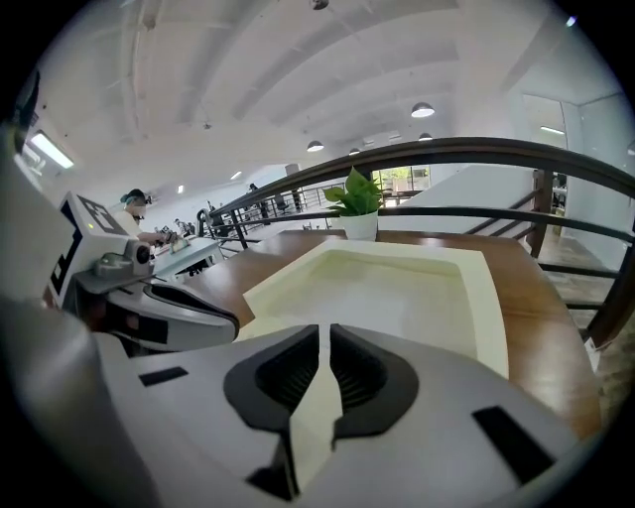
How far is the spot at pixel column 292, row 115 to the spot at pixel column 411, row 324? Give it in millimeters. About 5553 millimeters
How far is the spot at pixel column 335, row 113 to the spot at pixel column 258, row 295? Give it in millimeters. About 5827 millimeters
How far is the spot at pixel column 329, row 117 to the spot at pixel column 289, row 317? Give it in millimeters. About 5812 millimeters
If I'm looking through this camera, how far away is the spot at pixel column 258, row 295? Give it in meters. About 0.224 meters
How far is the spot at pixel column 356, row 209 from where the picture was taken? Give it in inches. About 15.3 inches
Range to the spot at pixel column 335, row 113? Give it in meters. About 3.806 meters
